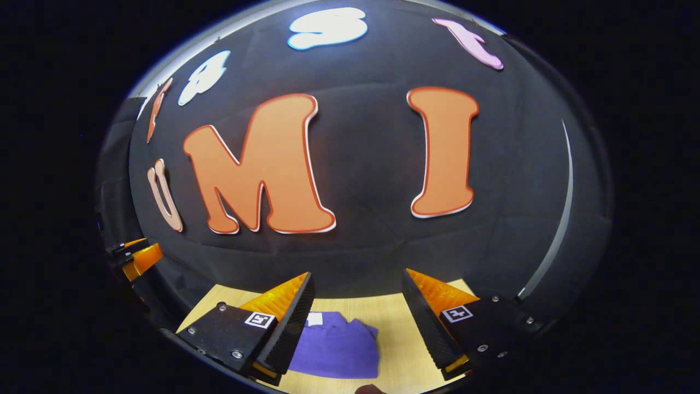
Operator: What's the distance from my viewpoint to the spot at (x=273, y=186)? [inches] Number only.
Robot: 12.0
Operator: How far off is the spot at (x=278, y=208) from whoever took this picture? [inches] Number only.
Robot: 12.7
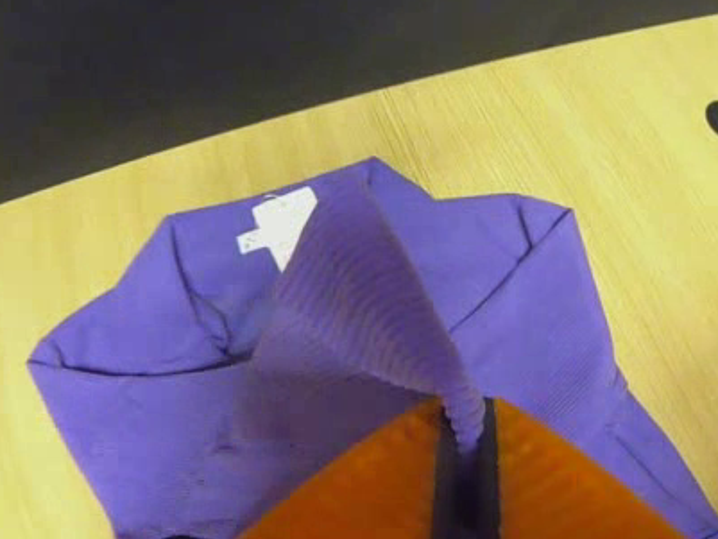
Operator: What's the distance from my viewpoint to the white tag at (x=278, y=224)? [inches] Number only.
Robot: 18.2
Operator: How far off is the purple garment at (x=158, y=403) from whoever took this picture? [inches] Number only.
Robot: 16.3
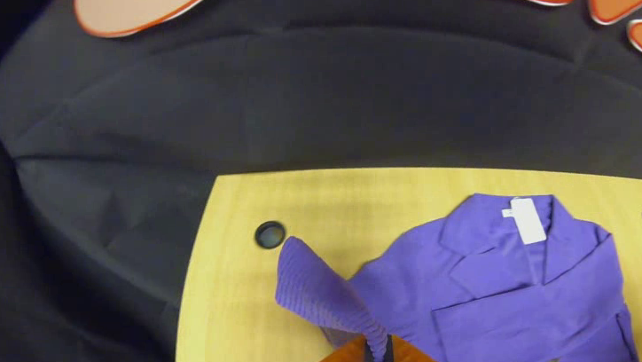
Operator: What's the distance from my viewpoint to the sleeve at (x=318, y=291)? [inches] Number only.
Robot: 6.6
Operator: How far off is the yellow bench at (x=234, y=326) from whoever took this picture? [inches] Number only.
Robot: 15.2
